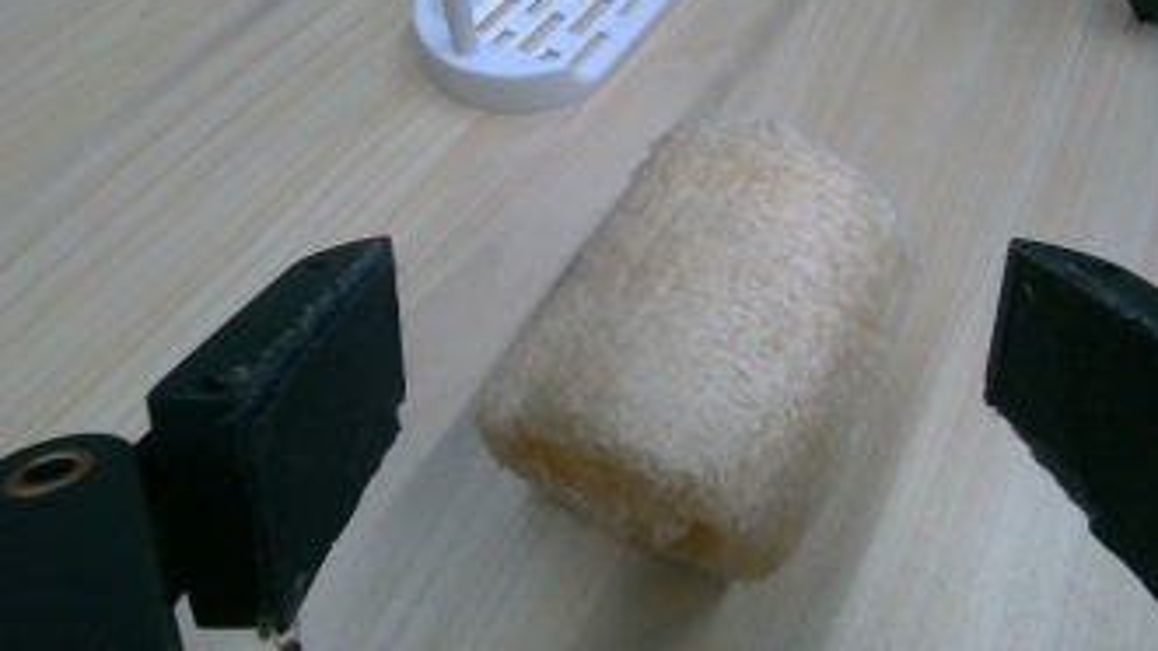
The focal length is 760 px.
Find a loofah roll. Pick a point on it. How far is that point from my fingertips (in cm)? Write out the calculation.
Where the fingertips would meet: pixel (694, 281), depth ≈ 11.4 cm
Loofah roll: pixel (697, 344), depth ≈ 12.4 cm
Ahead = object depth - fingertip depth = 12.4 - 11.4 = 1.0 cm
Right of the fingertips ≈ 0.1 cm
Down from the fingertips ≈ 1.1 cm
Distance = sqrt(ahead^2 + right^2 + down^2) = sqrt(1.0^2 + 0.1^2 + 1.1^2) = 1.5 cm
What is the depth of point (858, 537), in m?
0.163
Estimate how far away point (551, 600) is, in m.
0.157
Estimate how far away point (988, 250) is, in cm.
20.6
